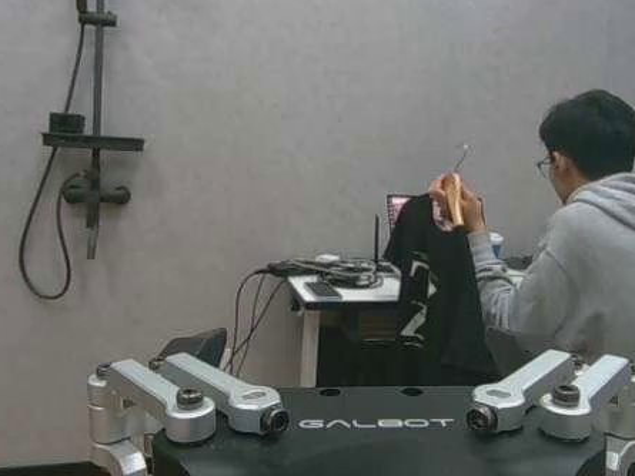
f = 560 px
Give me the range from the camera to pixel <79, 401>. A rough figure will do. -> Estimated at 176 centimeters.
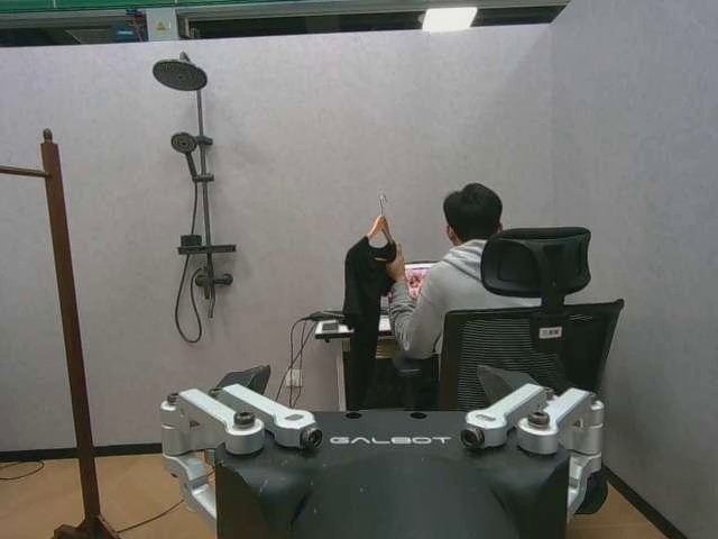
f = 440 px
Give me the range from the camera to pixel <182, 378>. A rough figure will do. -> Estimated at 227 centimeters.
